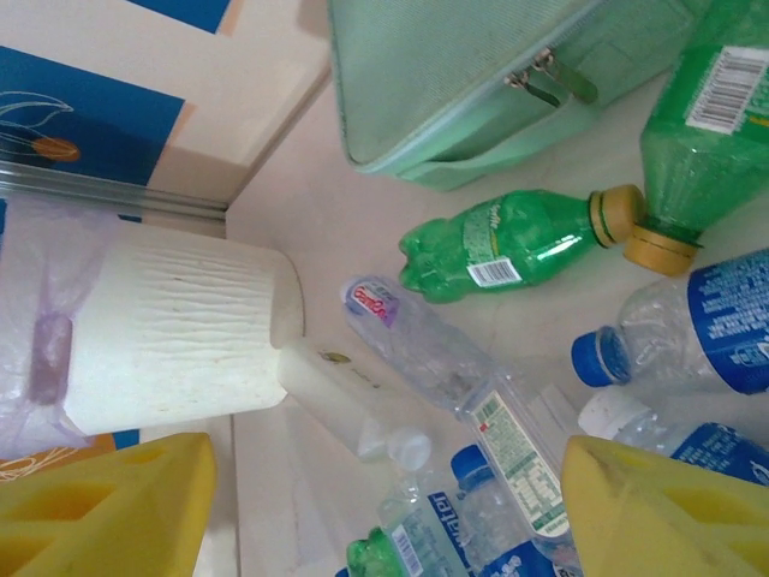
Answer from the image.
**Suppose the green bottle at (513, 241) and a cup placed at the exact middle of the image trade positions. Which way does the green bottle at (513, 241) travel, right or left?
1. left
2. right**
1.

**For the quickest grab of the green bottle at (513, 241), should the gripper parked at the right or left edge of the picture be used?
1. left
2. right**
2.

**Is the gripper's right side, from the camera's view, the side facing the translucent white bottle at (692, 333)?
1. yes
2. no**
1.

